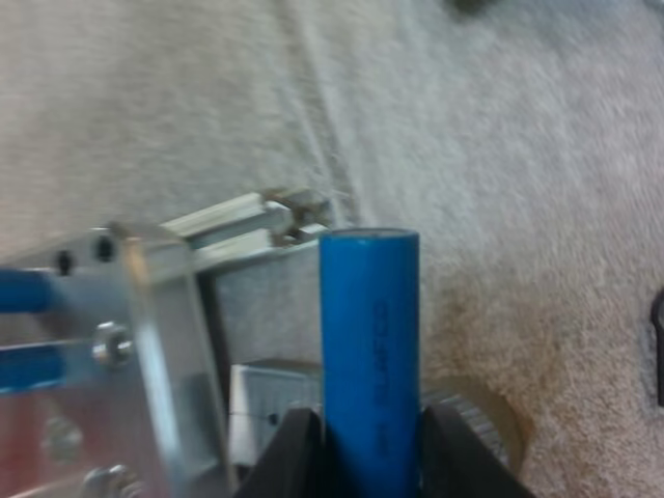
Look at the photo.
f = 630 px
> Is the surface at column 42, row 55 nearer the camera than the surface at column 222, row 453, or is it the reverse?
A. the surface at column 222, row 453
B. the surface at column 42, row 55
A. the surface at column 222, row 453
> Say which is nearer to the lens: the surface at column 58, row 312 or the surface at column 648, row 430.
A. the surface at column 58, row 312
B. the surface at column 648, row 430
B. the surface at column 648, row 430
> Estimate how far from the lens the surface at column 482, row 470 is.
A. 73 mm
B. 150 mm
A. 73 mm
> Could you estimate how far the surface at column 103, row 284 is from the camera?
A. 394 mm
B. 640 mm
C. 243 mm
C. 243 mm
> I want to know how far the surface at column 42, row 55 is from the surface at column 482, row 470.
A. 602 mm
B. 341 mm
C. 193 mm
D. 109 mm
B. 341 mm
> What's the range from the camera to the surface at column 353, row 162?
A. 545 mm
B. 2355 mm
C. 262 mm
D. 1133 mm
C. 262 mm
